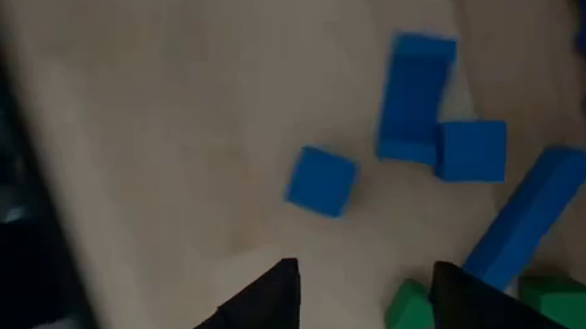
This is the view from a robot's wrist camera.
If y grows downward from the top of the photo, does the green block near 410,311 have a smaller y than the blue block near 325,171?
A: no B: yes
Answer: A
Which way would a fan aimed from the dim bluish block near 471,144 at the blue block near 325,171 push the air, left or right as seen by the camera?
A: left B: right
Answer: A
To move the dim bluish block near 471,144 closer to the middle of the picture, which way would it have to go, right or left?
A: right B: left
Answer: B
